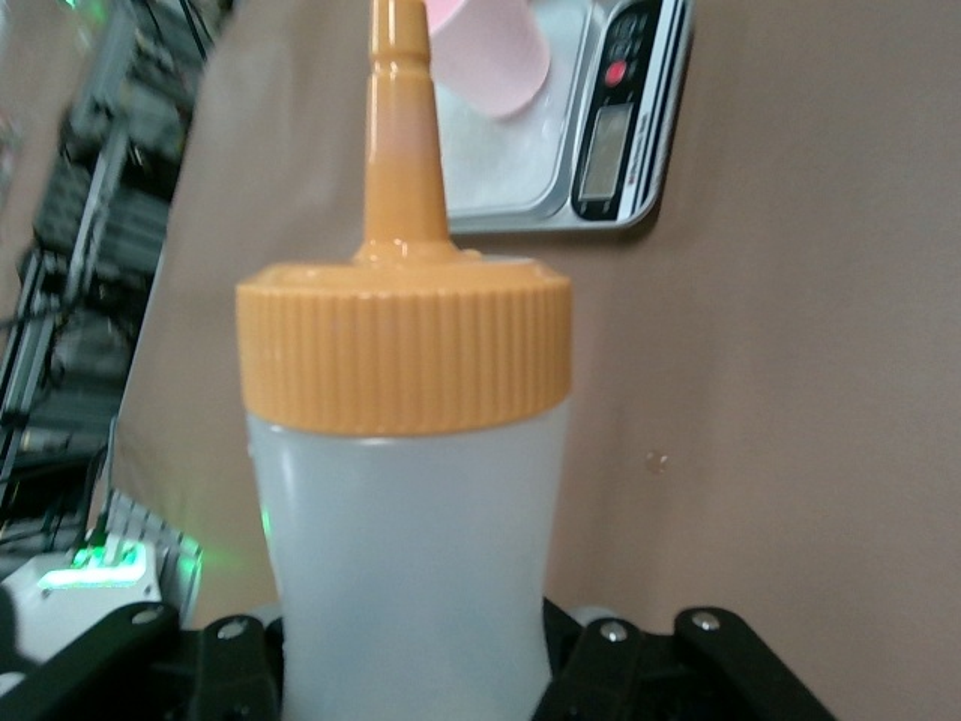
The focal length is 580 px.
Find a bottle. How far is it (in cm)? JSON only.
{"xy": [406, 368], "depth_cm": 7.4}
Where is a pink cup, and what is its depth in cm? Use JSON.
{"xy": [488, 44], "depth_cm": 30.9}
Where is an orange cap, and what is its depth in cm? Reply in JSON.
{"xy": [422, 337], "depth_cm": 7.4}
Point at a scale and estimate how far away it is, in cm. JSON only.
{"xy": [578, 158], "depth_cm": 33.7}
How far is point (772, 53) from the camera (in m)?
0.306
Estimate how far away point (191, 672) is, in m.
0.100
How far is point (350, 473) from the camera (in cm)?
7.8
